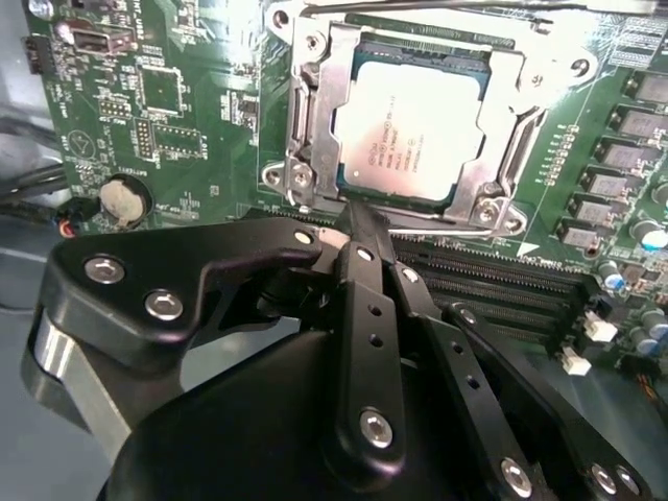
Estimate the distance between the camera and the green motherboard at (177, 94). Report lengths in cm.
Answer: Depth: 15.5 centimeters.
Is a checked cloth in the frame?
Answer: No
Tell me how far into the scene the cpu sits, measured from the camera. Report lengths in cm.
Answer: 13.8 centimeters.
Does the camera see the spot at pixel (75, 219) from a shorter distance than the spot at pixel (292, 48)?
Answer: No
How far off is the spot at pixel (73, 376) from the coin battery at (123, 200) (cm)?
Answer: Best guess: 12.6 centimeters.
